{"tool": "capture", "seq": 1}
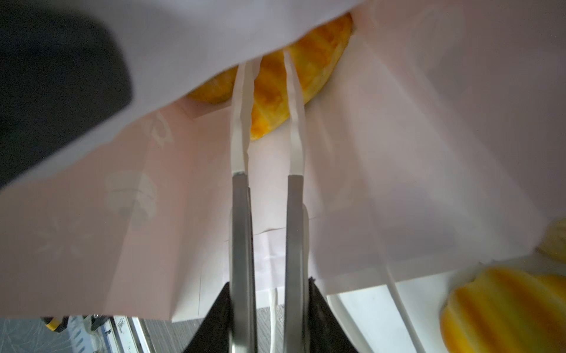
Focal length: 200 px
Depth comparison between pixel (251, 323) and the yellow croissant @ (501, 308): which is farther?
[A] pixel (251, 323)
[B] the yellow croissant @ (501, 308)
[B] the yellow croissant @ (501, 308)
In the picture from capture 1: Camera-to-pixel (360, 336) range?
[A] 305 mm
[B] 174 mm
[B] 174 mm
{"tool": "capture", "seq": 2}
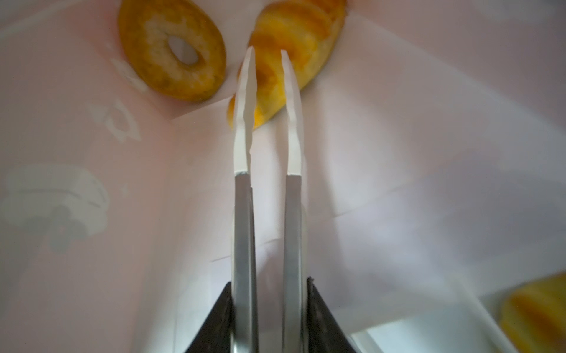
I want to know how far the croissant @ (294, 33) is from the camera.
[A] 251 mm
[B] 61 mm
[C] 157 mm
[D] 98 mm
[C] 157 mm
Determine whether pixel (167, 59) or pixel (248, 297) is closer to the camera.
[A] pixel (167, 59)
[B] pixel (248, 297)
[B] pixel (248, 297)
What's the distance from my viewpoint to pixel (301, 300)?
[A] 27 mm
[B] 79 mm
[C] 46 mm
[B] 79 mm
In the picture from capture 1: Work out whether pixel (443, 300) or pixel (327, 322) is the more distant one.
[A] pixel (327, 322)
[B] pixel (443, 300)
[B] pixel (443, 300)
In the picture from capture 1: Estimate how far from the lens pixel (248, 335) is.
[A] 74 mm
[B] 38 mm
[A] 74 mm
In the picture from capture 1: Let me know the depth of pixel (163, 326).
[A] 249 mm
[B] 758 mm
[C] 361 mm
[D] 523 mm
[A] 249 mm
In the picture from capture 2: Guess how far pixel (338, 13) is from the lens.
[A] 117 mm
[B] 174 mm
[B] 174 mm
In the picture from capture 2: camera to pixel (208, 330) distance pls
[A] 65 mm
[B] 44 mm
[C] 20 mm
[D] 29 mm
[A] 65 mm
